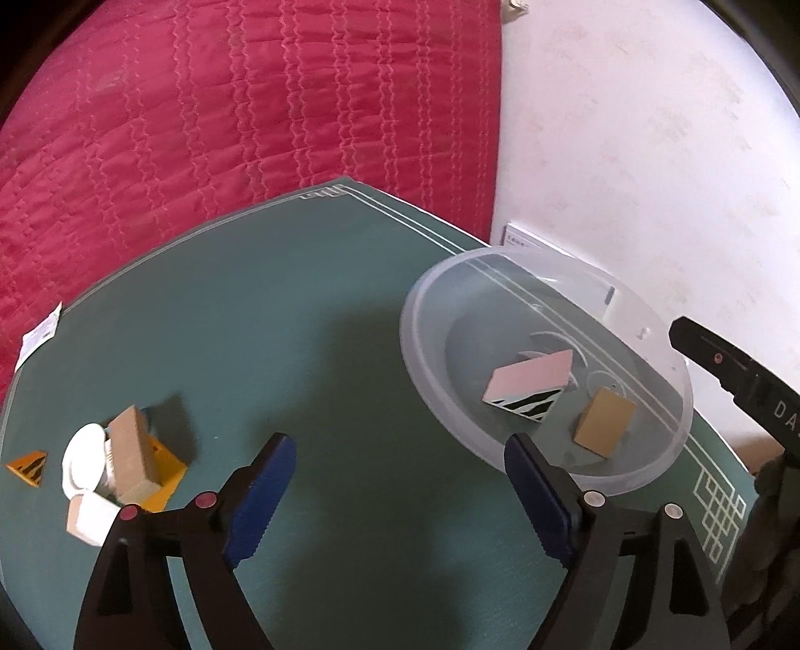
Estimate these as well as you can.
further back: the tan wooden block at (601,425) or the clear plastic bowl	clear plastic bowl
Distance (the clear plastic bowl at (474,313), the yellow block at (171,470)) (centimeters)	24.9
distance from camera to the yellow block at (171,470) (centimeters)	14.1
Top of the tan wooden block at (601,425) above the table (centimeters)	2.7
